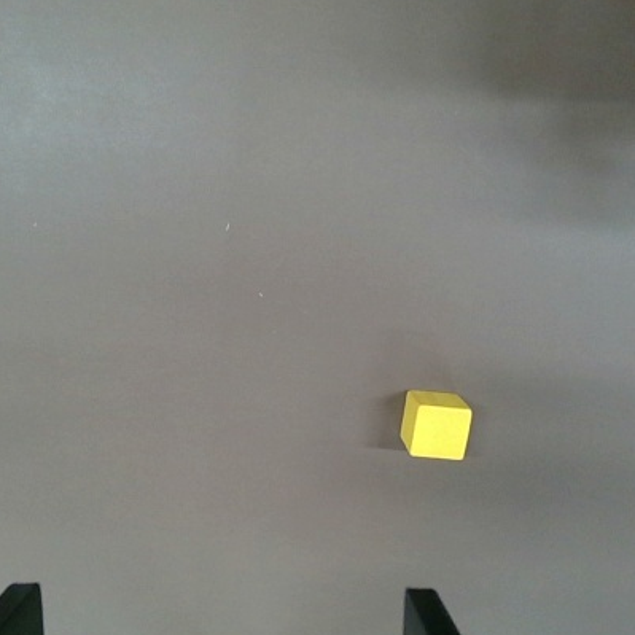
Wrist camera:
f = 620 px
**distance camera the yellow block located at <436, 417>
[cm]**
Depth: 54.8 cm.

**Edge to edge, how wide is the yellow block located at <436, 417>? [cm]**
5.8 cm wide.

